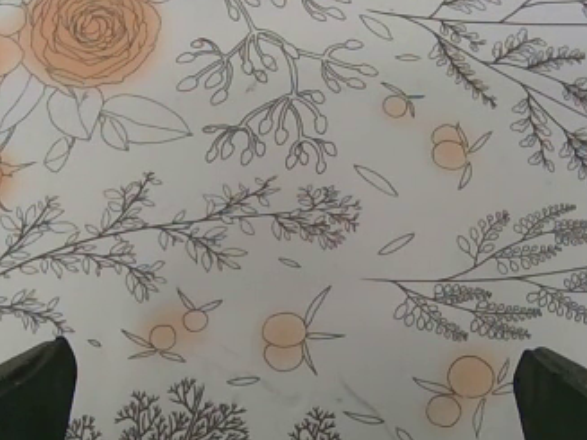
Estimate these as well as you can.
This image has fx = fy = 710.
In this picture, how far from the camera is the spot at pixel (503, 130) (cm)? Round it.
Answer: ~20 cm
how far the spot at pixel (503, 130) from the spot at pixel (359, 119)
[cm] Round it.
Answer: ~4 cm
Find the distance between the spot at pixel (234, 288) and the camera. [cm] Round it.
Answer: ~18 cm
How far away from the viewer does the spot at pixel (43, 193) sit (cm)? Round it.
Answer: ~19 cm
